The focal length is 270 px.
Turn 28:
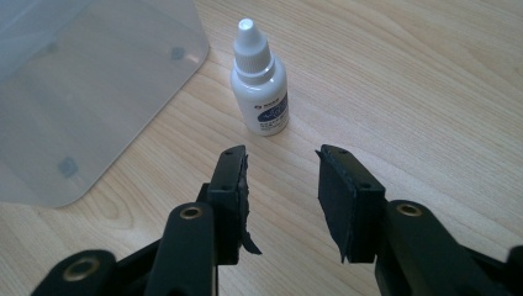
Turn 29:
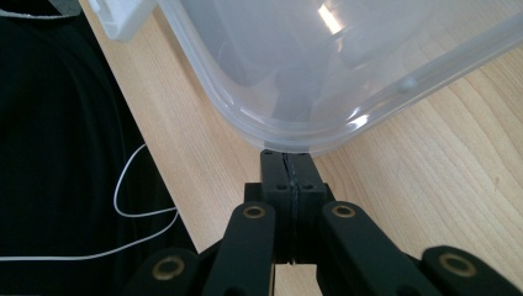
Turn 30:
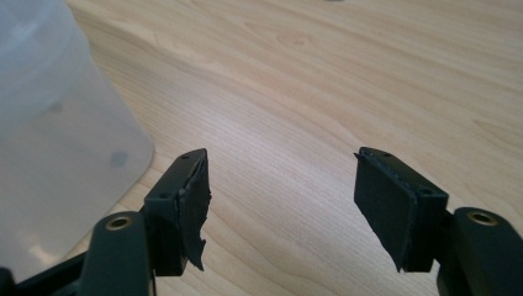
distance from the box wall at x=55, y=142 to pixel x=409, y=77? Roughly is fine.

About 252 mm

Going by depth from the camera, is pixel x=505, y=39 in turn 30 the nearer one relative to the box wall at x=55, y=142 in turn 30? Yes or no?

No

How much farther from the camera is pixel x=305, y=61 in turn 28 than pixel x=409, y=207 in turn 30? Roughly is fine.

133 mm

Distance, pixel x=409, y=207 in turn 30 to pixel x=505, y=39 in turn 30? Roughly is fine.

About 273 mm

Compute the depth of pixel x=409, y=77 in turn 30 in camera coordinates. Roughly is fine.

About 225 mm

